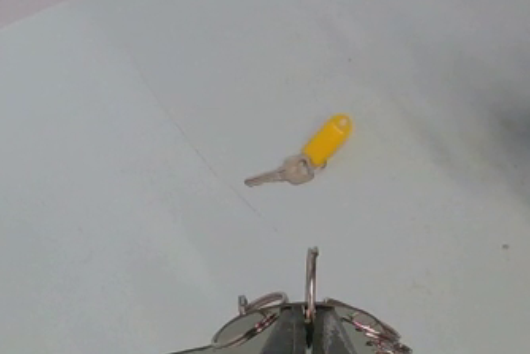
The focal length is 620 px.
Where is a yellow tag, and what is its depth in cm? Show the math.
Pixel: (330, 138)
Edges: (309, 161), (349, 117)
Size in pixels = sqrt((349 - 309)**2 + (161 - 117)**2) = 59 px
True size ~ 4.6 cm
Distance = focal length * true size / size in pixels = 620 * 4.6 / 59 = 48.3 cm
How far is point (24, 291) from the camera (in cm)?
44.0
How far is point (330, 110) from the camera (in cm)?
50.7
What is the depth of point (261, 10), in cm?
57.5
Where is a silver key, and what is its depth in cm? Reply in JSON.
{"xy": [295, 170], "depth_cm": 47.6}
